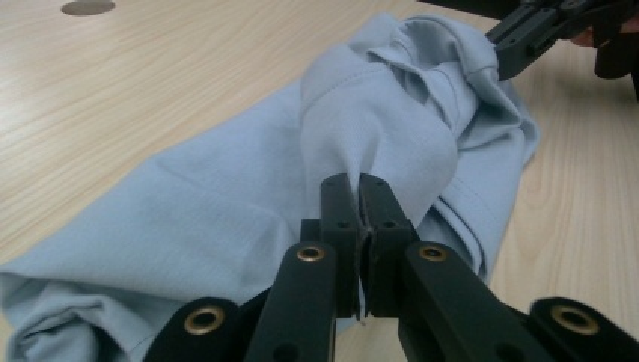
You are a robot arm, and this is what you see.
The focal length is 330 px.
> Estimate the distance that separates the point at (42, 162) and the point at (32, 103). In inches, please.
2.6 in.
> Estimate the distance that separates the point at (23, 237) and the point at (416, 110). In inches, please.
7.6 in.
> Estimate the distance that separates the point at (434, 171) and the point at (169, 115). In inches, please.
6.9 in.
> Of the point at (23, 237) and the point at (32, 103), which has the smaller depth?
The point at (23, 237).
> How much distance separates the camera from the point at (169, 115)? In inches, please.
8.6 in.
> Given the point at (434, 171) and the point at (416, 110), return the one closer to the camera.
The point at (434, 171).
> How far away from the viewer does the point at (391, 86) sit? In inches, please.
6.5 in.
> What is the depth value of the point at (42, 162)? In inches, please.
7.2 in.
